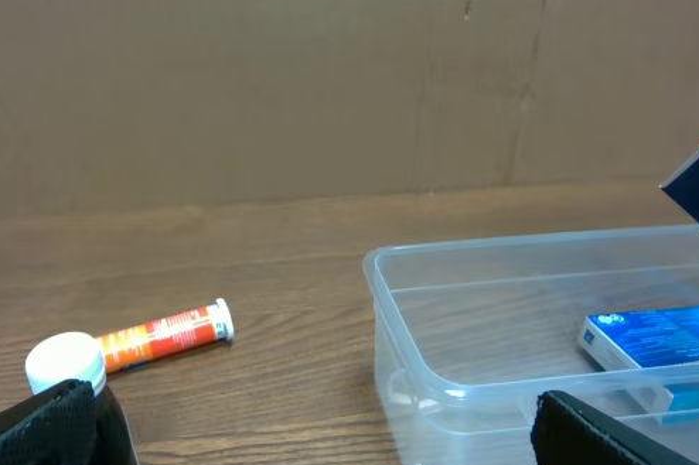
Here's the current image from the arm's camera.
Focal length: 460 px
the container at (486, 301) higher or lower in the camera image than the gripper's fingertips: Higher
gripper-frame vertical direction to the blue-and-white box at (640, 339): Down
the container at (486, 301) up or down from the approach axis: Down
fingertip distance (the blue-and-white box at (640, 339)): 0.319 meters
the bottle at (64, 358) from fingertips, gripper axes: Left: 0.106 meters, down: 0.058 meters, forward: 0.084 meters
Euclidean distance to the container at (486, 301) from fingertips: 0.274 meters
